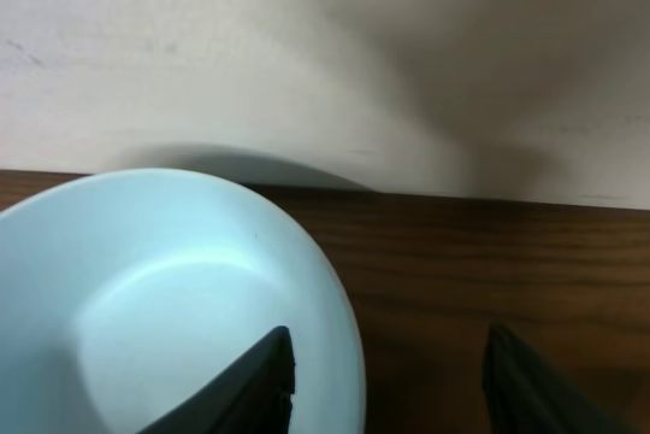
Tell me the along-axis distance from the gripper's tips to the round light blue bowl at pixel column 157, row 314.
41 mm
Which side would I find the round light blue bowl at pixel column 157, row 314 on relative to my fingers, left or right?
Left
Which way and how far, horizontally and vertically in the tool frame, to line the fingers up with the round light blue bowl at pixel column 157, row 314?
Left 82 mm, down 20 mm
